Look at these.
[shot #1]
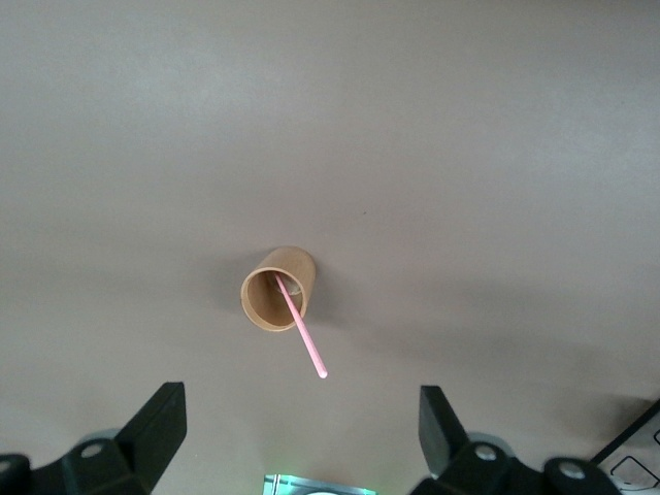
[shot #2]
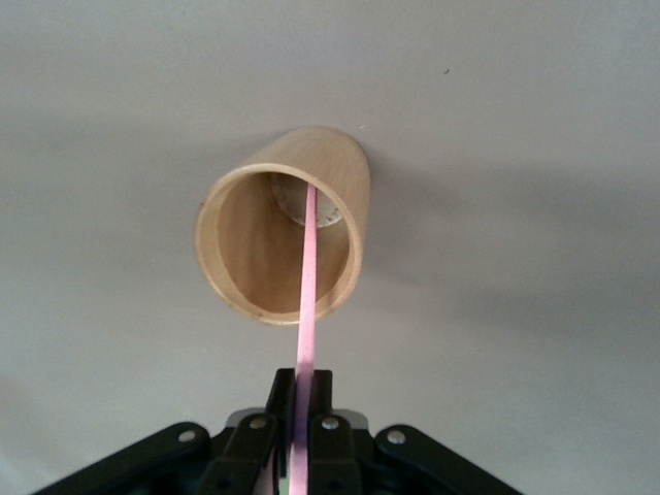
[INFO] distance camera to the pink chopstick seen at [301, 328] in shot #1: 18.2 inches
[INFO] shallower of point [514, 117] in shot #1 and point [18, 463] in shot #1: Point [18, 463] in shot #1
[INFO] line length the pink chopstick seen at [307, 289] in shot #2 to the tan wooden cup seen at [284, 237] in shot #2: 4.4 inches
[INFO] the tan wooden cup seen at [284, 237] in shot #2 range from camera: 11.6 inches
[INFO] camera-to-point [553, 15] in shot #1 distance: 20.2 inches
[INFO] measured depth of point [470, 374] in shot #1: 24.7 inches
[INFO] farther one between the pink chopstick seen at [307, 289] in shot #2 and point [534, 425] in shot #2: Point [534, 425] in shot #2
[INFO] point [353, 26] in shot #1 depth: 20.7 inches
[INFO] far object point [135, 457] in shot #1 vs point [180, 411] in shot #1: Point [180, 411] in shot #1
